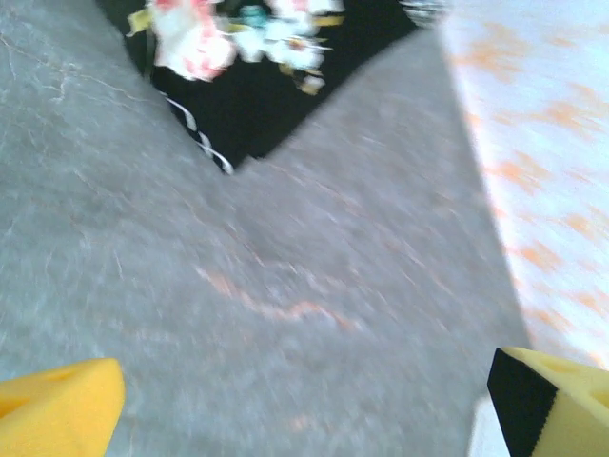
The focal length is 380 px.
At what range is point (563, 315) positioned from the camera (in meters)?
0.55

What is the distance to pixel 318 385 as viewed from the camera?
0.35 m

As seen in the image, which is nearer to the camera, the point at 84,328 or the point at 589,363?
the point at 84,328

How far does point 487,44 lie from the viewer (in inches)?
13.85

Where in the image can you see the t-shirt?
[276, 90]

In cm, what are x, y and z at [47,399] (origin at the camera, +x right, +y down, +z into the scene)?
(-4.8, 3.2, 7.0)

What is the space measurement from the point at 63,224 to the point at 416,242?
0.32 metres

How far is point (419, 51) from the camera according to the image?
344 millimetres

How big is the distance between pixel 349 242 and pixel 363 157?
75mm

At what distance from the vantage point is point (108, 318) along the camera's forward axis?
229 millimetres

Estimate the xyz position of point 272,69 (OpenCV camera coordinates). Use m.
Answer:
(-0.017, -0.101, 0.237)

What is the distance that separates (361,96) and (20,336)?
28.8cm

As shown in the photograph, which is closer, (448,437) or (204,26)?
(204,26)

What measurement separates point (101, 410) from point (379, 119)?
0.997 feet

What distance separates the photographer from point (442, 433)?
502 millimetres

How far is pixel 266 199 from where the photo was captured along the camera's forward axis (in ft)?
0.91

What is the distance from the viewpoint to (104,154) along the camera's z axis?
21.1cm

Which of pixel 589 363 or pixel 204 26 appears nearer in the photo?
pixel 204 26
